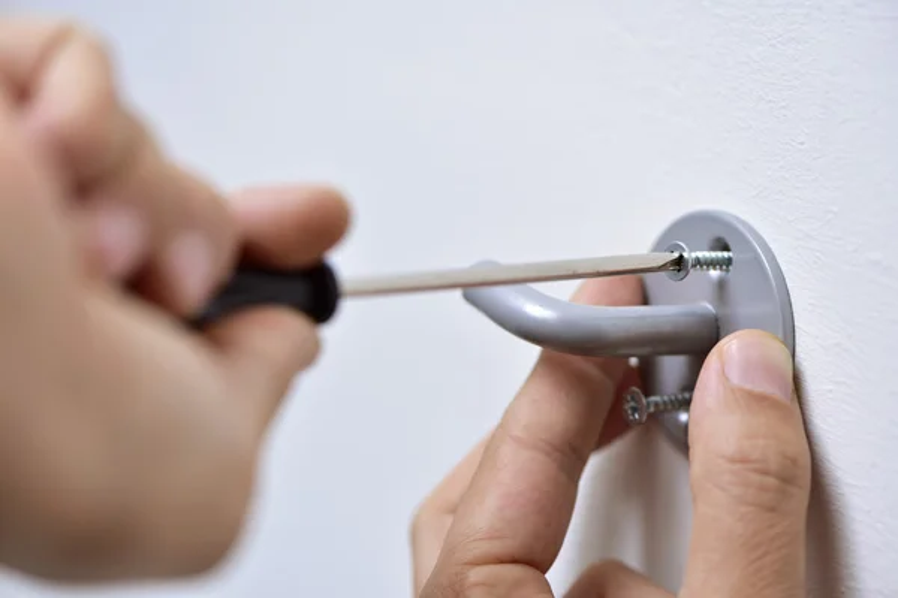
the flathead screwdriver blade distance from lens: 24 centimetres
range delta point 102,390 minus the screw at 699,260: -8 centimetres
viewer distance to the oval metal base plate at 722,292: 27 centimetres
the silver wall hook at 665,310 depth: 27 centimetres
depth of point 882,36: 24 centimetres
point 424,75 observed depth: 37 centimetres
